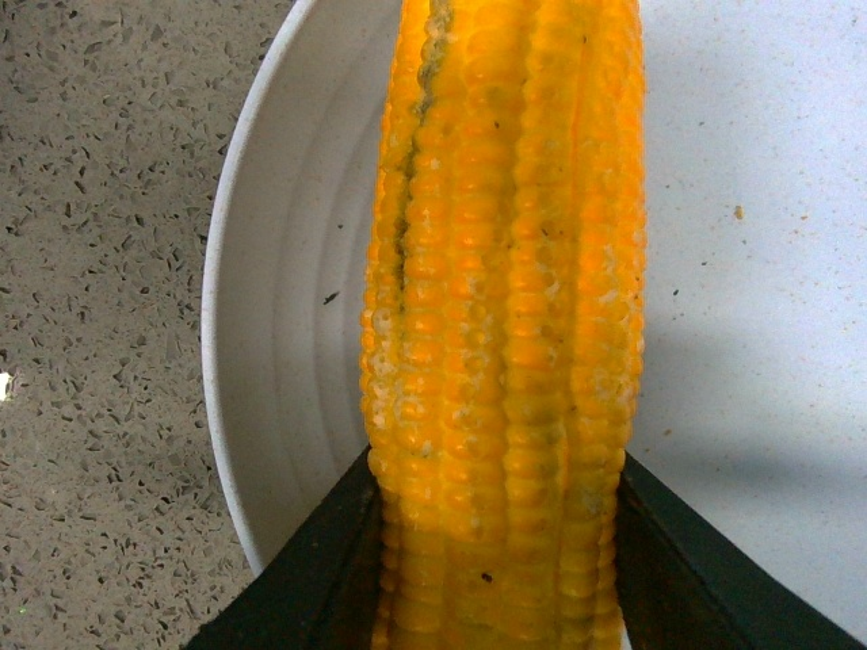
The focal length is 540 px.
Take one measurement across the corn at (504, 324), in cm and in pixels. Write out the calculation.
Physical size ≈ 4.3 cm
Opposite edges: (362, 320), (641, 328)
Apparent size = √((641 − 362)² + (328 − 320)²) = 279 px
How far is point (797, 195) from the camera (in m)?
0.119
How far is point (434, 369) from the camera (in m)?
0.078
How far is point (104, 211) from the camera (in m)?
0.121
